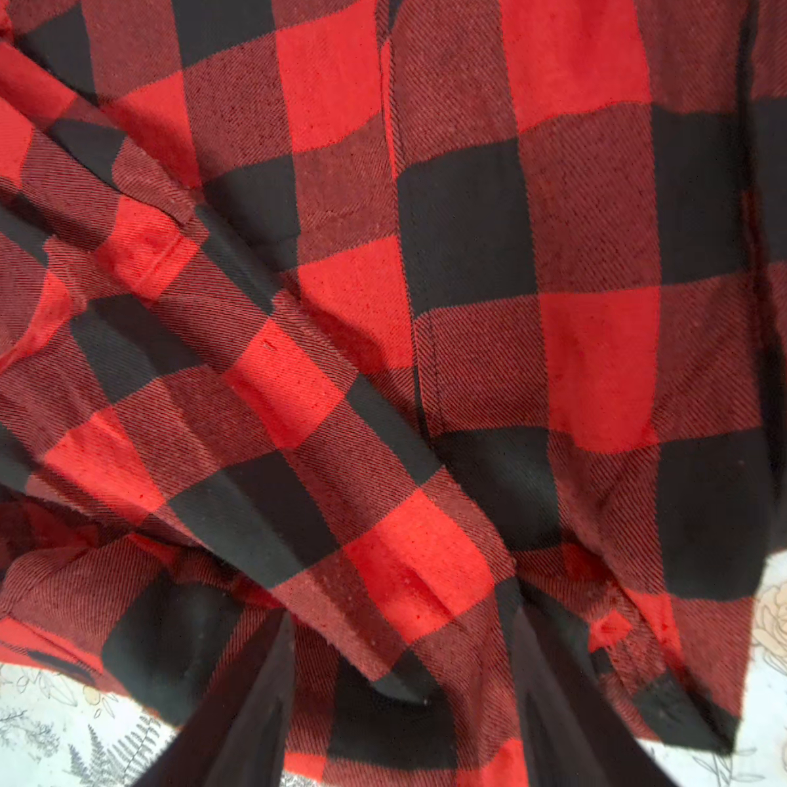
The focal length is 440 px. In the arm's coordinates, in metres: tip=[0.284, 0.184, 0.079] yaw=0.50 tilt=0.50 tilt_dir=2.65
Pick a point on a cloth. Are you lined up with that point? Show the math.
Cloth: at (382, 318)
Spot straight below the gripper: (443, 541)
Gap right in the image ≈ -0.021 m
Gap up in the image ≈ 0.068 m
Image right, in the arm's axes = (cos(yaw), sin(yaw)) = (cos(0.50), sin(0.50)) = (0.878, 0.479)
Image up, in the arm's axes = (-sin(yaw), cos(yaw)) = (-0.479, 0.878)
Move = gap right · image right + gap up · image up = -0.021 · (0.878, 0.479) + 0.068 · (-0.479, 0.878) = (-0.051, 0.050) m
New position = tip + move = (0.284, 0.184) + (-0.051, 0.050) = (0.233, 0.234) m
Length of the move = √((-0.051)² + 0.050²) = 0.071 m
Lined up (within 0.02 m)? 0.071 ≥ 0.02, so no
